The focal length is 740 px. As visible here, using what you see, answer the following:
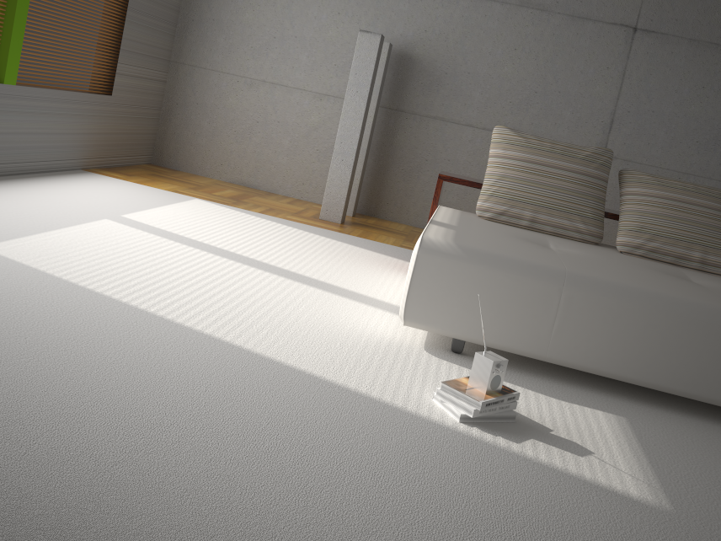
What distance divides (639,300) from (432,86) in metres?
4.33

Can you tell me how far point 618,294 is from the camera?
332cm

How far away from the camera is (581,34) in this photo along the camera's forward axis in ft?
22.4

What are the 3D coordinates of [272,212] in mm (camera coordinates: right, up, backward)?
(-755, 496, -6377)

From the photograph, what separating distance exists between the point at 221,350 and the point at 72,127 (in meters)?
3.93

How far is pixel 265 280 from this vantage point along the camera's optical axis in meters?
4.12

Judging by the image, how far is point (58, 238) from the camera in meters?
4.04

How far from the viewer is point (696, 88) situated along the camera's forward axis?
6.76 m

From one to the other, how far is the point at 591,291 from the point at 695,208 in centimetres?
159

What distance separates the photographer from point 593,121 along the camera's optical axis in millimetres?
6965

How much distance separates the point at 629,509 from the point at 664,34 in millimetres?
5608

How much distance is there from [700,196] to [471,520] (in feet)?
10.6

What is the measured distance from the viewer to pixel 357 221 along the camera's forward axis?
22.8ft

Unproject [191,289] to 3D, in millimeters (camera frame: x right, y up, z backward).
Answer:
(-817, -89, -3642)

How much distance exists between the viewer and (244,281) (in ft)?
13.1

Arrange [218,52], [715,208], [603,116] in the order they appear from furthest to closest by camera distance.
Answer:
[218,52] > [603,116] > [715,208]

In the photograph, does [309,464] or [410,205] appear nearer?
[309,464]

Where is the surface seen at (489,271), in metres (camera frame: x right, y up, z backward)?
(0.58, 0.00, -3.38)

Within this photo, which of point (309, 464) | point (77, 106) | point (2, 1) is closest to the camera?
point (309, 464)

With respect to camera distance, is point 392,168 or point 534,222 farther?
point 392,168

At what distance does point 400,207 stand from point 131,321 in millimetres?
4643

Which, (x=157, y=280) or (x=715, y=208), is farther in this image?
(x=715, y=208)

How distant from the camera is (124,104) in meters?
6.82
